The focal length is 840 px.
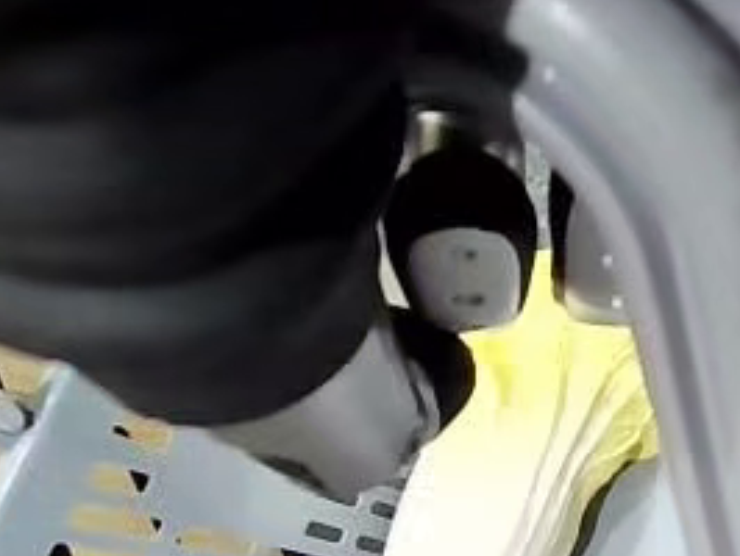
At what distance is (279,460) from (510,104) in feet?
0.19

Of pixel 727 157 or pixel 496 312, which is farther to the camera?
pixel 496 312

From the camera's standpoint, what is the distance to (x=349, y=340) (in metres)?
0.08

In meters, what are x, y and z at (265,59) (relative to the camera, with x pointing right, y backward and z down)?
(-0.006, -0.055, -0.013)

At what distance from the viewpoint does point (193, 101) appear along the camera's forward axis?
5.4cm

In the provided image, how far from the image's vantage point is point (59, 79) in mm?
50

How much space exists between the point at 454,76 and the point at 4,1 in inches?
1.18

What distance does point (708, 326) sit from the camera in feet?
0.19

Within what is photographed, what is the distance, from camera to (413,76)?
6.4 centimetres

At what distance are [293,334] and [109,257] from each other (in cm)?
1.9

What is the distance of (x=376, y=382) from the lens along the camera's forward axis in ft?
0.31

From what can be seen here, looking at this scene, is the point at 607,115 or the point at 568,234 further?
the point at 568,234

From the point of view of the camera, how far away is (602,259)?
3.66 inches

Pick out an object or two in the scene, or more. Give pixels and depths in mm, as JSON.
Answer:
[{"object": "handle", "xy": [688, 376], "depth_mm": 62}]

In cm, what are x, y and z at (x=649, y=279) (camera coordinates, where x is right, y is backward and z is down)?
(2.0, -6.0, 0.0)

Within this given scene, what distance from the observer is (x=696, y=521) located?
6.9cm
